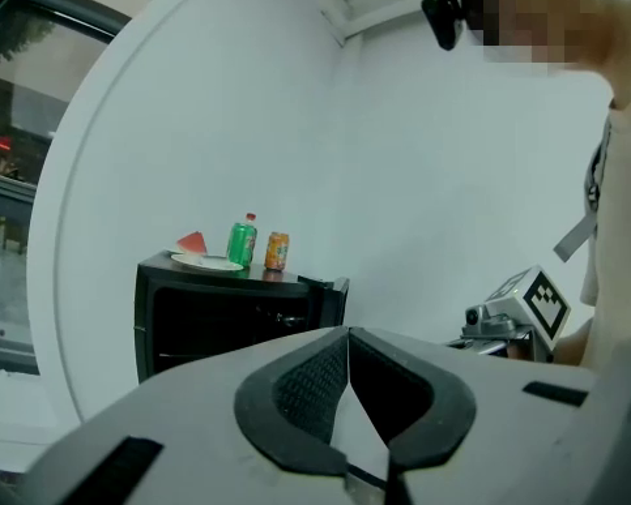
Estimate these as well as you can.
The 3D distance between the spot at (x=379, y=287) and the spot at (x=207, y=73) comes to 1.009 m.
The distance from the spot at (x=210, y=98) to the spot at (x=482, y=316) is 0.884 m.
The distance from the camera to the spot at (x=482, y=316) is 0.162 m.
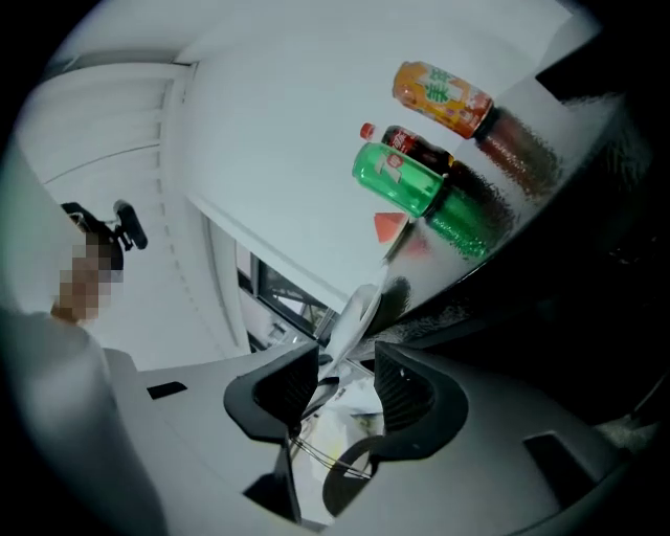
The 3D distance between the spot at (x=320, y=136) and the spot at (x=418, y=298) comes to 0.427 m.
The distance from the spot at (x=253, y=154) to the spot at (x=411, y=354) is 0.673 m.
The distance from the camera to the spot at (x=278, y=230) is 0.599 m.
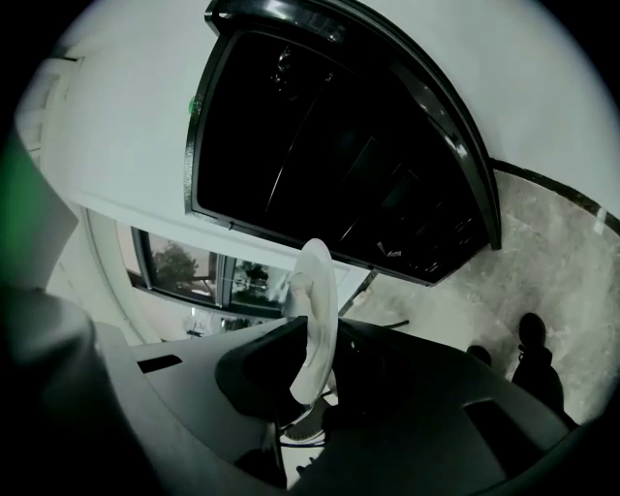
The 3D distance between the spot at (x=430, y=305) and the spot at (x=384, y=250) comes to 0.492 m.
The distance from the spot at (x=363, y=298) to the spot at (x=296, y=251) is 0.662 m.
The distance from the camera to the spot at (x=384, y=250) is 0.484 m.
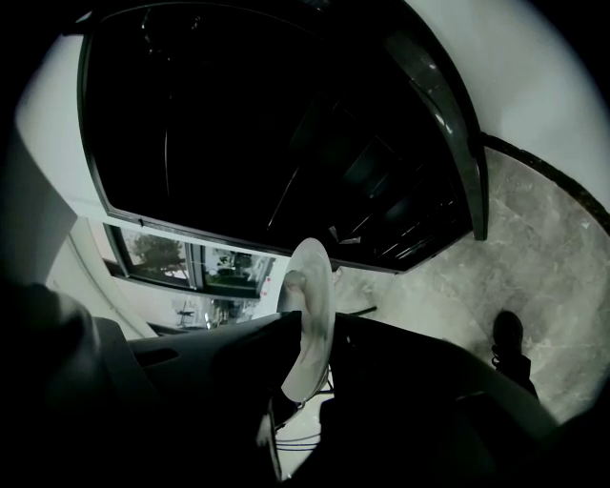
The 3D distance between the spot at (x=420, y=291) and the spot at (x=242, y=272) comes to 1.421 m.
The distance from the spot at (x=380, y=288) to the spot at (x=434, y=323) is 0.319 m.
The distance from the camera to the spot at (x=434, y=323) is 0.449 m.
